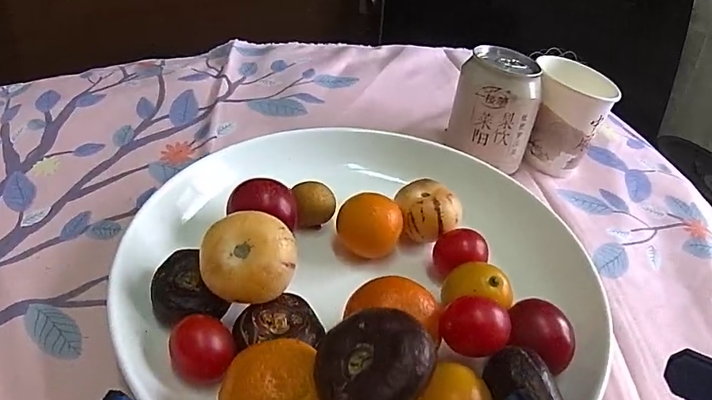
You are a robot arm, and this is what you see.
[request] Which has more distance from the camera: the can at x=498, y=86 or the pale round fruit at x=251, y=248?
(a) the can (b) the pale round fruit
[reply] (a) the can
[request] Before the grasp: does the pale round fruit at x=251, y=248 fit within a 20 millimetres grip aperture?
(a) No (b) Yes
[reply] (a) No
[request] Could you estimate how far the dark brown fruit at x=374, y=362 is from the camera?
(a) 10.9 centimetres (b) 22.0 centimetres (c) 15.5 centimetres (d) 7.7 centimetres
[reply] (c) 15.5 centimetres
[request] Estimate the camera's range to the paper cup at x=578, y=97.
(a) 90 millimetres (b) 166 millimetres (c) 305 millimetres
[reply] (c) 305 millimetres
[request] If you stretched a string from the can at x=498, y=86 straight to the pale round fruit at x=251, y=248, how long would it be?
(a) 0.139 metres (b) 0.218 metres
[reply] (b) 0.218 metres
